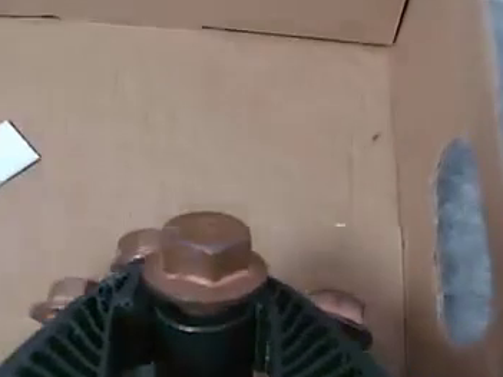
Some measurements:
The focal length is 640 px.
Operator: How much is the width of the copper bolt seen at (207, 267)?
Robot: The span of the copper bolt seen at (207, 267) from edge to edge is 1.9 centimeters.
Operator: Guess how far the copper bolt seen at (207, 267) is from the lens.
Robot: Relative to the camera, the copper bolt seen at (207, 267) sits at a depth of 11.2 centimeters.
